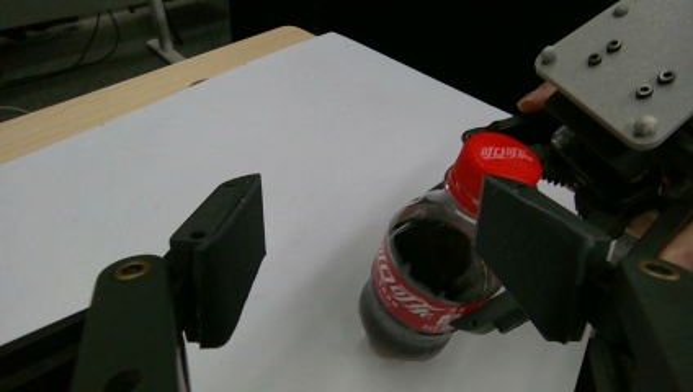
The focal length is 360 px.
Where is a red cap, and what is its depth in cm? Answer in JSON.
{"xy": [494, 155], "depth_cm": 16.7}
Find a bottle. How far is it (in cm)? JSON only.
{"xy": [432, 281], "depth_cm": 17.3}
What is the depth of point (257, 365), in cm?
24.4
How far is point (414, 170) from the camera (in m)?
0.395
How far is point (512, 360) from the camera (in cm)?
27.0
